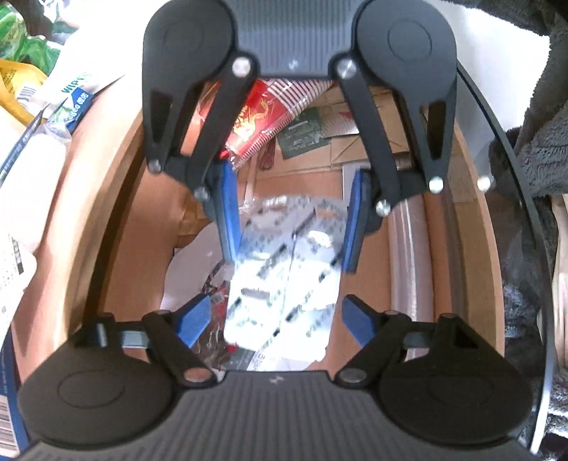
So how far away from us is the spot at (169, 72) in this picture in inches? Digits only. 3.7
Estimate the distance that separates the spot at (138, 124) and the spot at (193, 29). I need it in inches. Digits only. 2.0
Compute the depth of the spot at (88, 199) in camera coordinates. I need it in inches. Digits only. 3.4
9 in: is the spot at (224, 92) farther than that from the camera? No.
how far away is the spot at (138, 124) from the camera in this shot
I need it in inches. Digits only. 4.0
